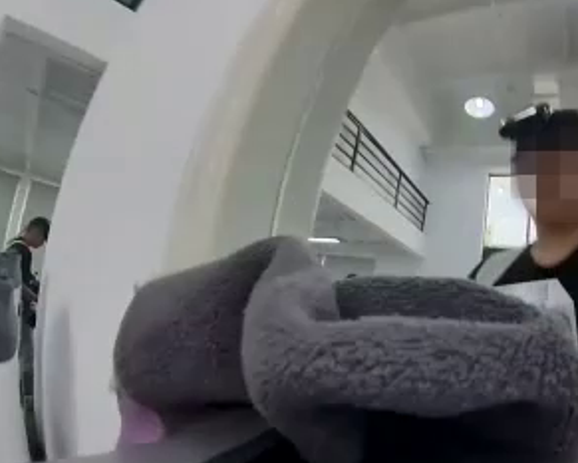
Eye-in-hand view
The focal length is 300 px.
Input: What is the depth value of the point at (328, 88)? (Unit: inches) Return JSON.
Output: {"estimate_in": 6.6}
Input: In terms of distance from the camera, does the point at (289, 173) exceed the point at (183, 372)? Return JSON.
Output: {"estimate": true}
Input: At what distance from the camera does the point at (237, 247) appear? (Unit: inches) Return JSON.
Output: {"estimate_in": 5.4}
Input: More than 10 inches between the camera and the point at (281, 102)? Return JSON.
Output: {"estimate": false}
